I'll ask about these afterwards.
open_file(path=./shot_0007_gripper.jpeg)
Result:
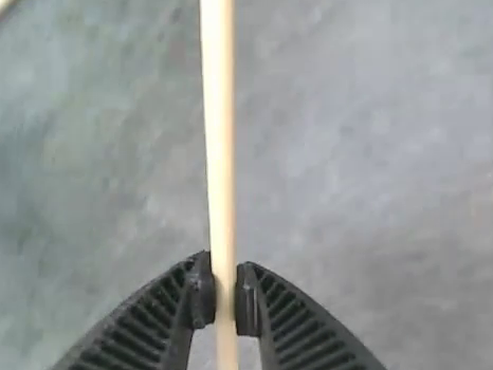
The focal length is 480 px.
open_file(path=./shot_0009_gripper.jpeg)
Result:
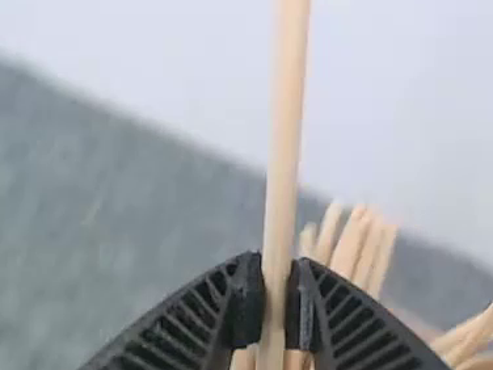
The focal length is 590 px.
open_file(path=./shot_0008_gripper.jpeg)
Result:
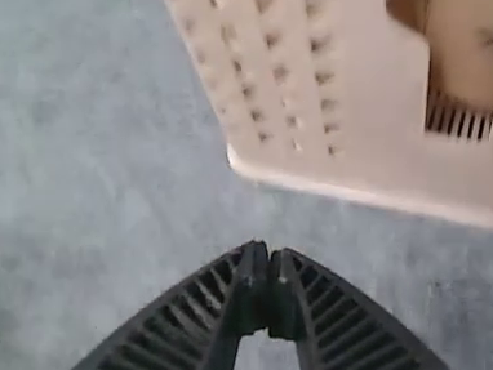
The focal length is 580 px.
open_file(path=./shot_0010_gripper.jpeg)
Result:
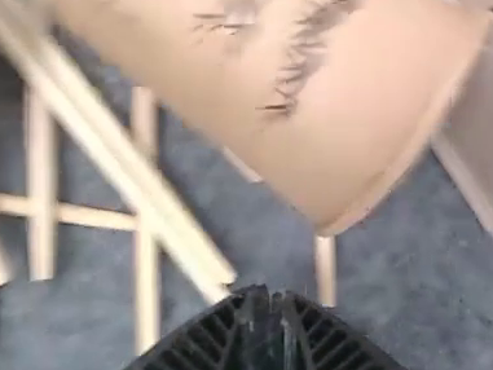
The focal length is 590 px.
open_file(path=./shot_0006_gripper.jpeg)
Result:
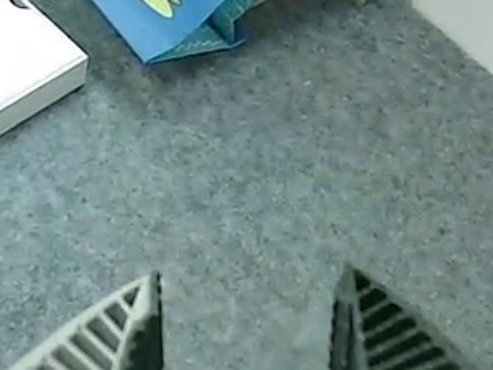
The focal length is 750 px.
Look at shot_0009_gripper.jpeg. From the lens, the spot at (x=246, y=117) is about 0.48 m away.
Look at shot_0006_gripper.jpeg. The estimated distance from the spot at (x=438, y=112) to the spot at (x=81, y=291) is 0.20 m.
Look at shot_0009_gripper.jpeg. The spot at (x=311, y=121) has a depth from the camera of 0.46 m.
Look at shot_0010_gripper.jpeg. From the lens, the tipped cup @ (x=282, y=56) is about 0.14 m away.
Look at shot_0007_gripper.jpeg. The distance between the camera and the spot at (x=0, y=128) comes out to 0.23 m.
